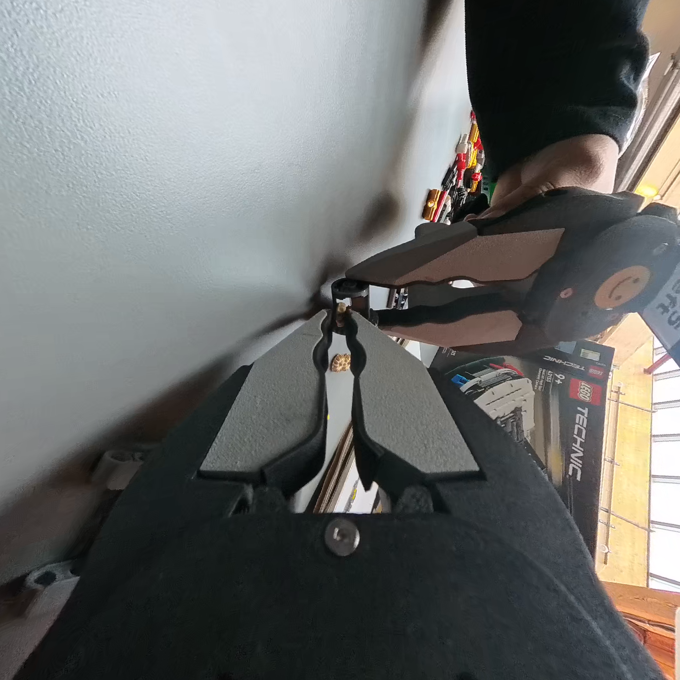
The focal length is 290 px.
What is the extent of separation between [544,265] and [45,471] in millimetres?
205

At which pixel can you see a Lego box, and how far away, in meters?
(551, 404), 0.453 meters

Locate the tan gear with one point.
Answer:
[341,312]

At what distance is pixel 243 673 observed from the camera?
3.7cm

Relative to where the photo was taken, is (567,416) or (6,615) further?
(567,416)

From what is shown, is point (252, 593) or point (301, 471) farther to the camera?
point (301, 471)

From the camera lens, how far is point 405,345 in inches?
12.25

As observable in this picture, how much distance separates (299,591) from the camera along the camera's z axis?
0.043m

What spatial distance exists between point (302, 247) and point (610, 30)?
0.196 meters

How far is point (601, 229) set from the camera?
13.2cm

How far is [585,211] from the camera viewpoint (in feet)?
0.415

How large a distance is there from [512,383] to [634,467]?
6.651 metres

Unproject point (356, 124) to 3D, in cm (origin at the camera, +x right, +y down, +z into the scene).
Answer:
(0.8, -10.1, 13.4)

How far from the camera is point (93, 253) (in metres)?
0.067

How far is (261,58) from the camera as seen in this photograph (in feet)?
0.283

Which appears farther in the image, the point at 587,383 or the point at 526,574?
the point at 587,383

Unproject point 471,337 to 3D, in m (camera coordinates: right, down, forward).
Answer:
(0.078, -0.001, 0.170)

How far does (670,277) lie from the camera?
0.145 meters
